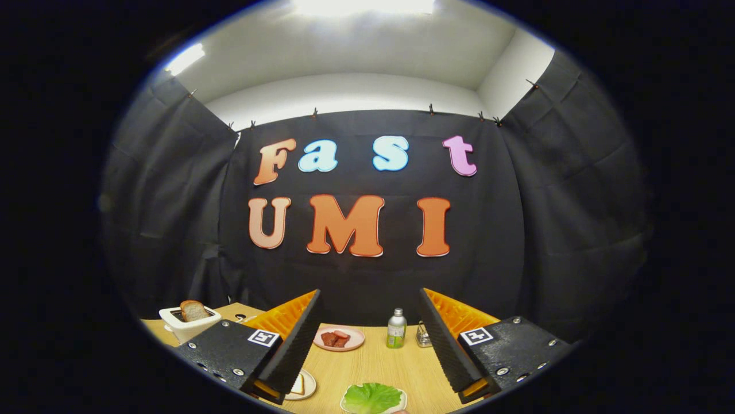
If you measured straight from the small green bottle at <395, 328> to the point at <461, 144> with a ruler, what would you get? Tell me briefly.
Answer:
approx 46.5 inches
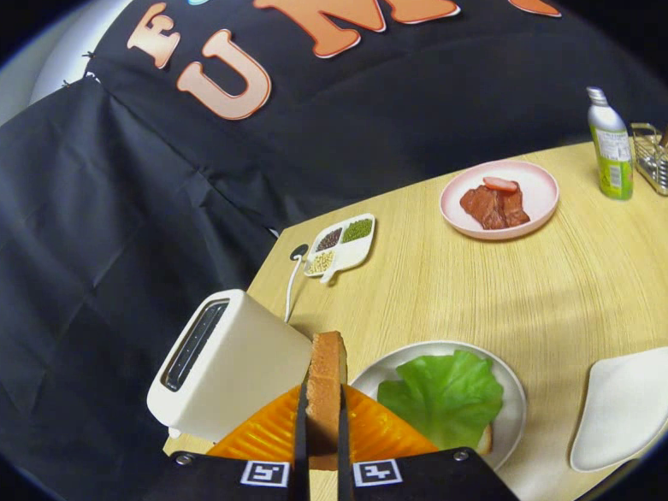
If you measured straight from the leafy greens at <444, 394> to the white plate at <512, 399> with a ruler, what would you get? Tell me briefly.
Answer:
approx 2.8 inches
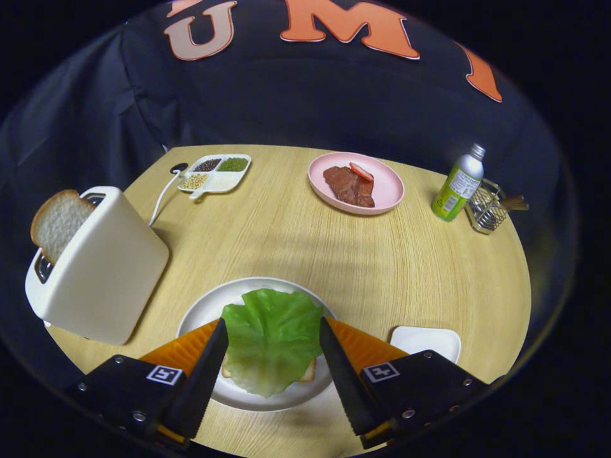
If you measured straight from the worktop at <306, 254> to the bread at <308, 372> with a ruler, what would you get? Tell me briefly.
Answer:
approx 7.9 inches
